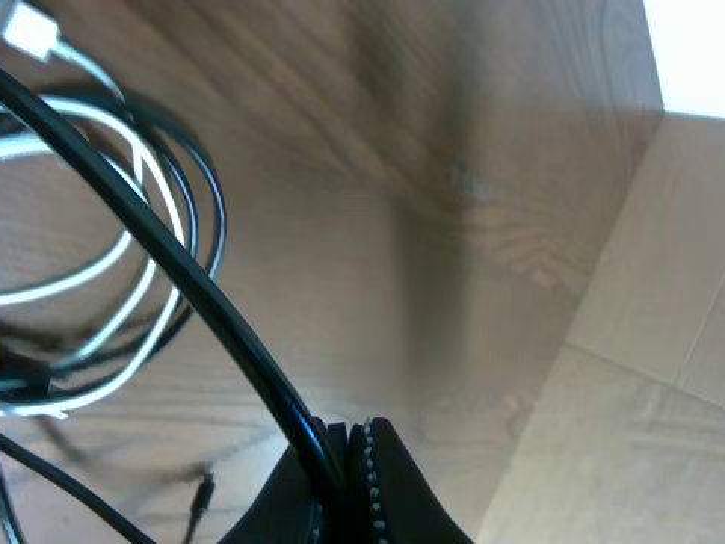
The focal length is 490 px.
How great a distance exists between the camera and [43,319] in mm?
202

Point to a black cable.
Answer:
(163, 260)

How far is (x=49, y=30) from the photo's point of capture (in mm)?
168

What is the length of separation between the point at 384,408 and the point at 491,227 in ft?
0.672

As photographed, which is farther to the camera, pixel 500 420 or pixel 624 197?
pixel 624 197

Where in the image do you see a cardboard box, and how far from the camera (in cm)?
(707, 333), 73.5 cm

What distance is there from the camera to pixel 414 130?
1.132ft

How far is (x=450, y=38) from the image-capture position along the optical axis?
0.338m

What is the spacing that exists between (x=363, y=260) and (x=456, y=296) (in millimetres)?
165

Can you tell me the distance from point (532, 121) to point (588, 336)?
47.3 centimetres

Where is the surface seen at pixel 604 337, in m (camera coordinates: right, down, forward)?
(0.393, 0.107, 0.804)

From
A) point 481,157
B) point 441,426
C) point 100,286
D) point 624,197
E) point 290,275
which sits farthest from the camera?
point 624,197

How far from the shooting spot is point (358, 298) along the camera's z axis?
0.365 m

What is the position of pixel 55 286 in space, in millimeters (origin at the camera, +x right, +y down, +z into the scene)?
(-129, 6, 201)

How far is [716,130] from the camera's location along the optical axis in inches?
30.80

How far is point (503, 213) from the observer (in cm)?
50.0

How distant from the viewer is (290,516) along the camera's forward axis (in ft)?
0.197

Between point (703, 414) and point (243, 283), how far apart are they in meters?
0.741

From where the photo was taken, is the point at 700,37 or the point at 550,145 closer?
the point at 550,145

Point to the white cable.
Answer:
[27, 293]
